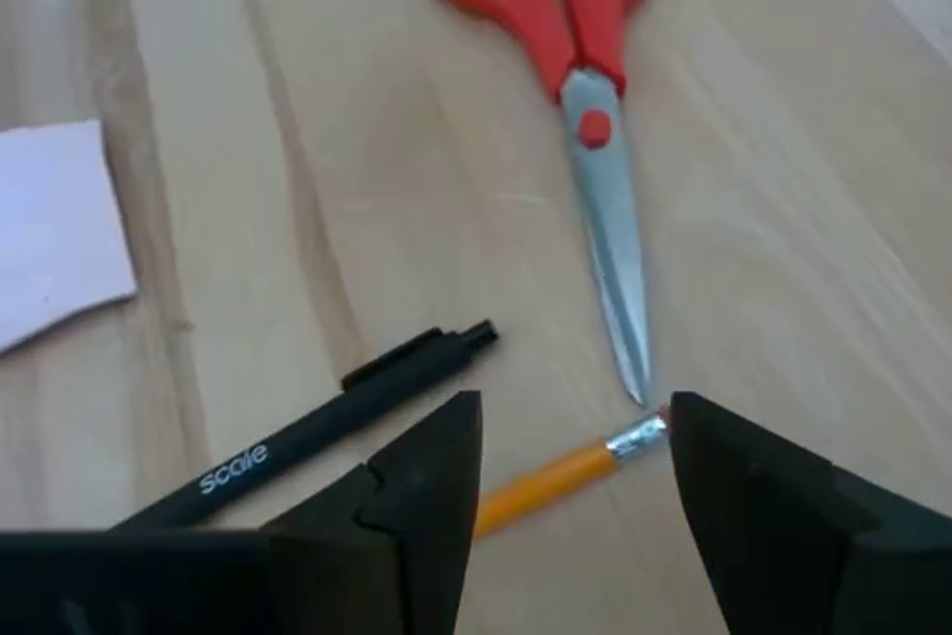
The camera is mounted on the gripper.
<question>If a spotlight sweeping sideways lit the black pen at <311, 436> first and then the orange pencil at <560, 478>, which way was it moving, right or left?</question>
<answer>Right.</answer>
<question>Which way in the image would the orange pencil at <560, 478> need to slide to cover the black pen at <311, 436>, right or left?</question>
<answer>Left.</answer>
